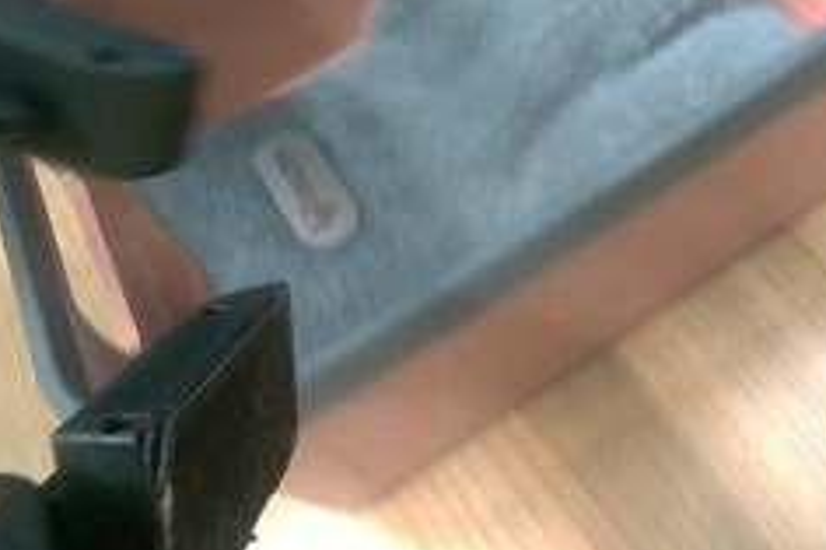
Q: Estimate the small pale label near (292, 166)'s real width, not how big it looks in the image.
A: 1.6 cm
